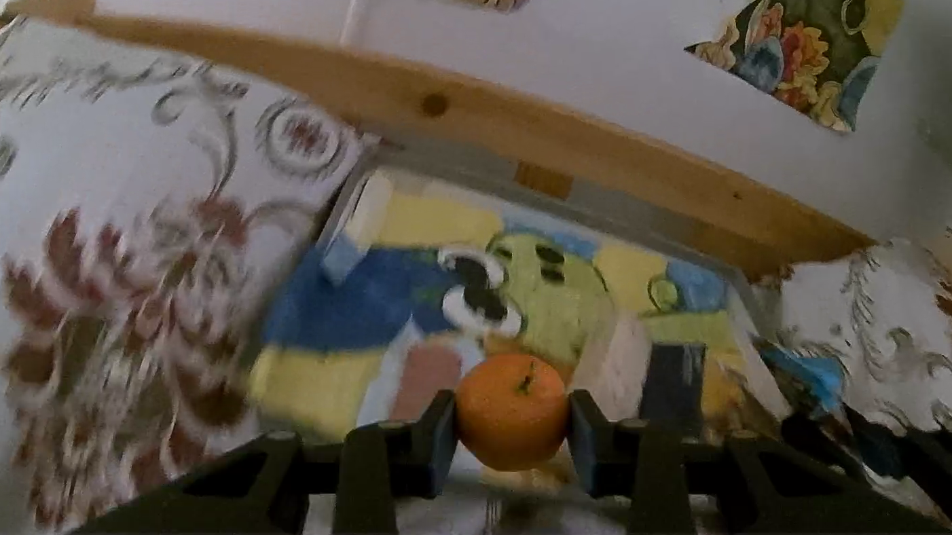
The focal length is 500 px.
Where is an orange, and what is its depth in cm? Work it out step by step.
Pixel: (510, 400)
Endpoints: (512, 354), (512, 470)
Size in the image = 470 - 354 = 116 px
True size ≈ 3.5 cm
Depth = focal length · true size / size in the image = 500 · 3.5 / 116 = 15.1 cm
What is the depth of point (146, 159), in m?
0.221
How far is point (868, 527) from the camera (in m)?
0.054
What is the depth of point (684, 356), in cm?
33.7
